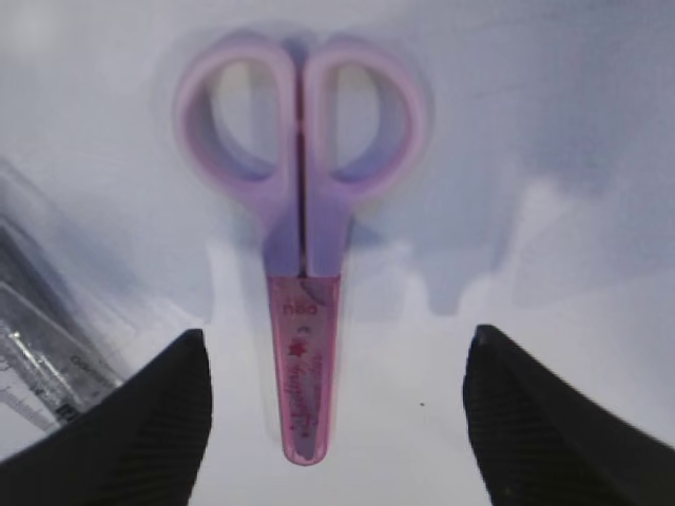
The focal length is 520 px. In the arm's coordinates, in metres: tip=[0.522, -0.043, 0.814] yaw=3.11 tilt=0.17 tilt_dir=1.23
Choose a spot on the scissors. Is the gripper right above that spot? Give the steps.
Scissors: at (303, 274)
Going straight down, the gripper lands at: (336, 306)
Error right in the image ≈ -0.008 m
Error up in the image ≈ 0.010 m
Image right, in the arm's axes = (cos(yaw), sin(yaw)) = (cos(3.11), sin(3.11)) = (-1.000, 0.032)
Image up, in the arm's axes = (-sin(yaw), cos(yaw)) = (-0.032, -1.000)
Move = error right × image right + error up × image up = -0.008 × (-1.000, 0.032) + 0.010 × (-0.032, -1.000) = (0.008, -0.010) m
Target = tip + move = (0.522, -0.043) + (0.008, -0.010) = (0.530, -0.053) m
Distance to move = √(0.008² + (-0.010)²) = 0.013 m
Lined up (within 0.02 m)? 0.013 < 0.02, so yes
